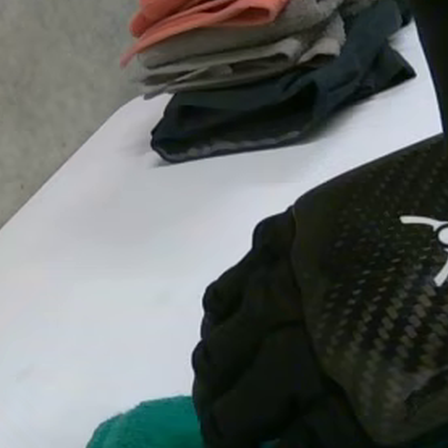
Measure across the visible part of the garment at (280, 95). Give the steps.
Actual size: about 23.4 cm
Opposite edges: (159, 154), (386, 45)
Size in the image = sqrt((386 - 159)^2 + (154 - 45)^2) = 252 px
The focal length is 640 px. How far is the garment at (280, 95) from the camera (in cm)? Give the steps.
Distance = focal length * actual size / size in the image = 640 * 23.4 / 252 = 59.4 cm
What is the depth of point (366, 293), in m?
0.17
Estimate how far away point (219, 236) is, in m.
0.48
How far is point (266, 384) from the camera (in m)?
0.18
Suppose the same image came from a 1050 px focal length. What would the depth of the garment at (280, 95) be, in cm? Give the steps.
Distance = focal length * actual size / size in the image = 1050 * 23.4 / 252 = 97.5 cm
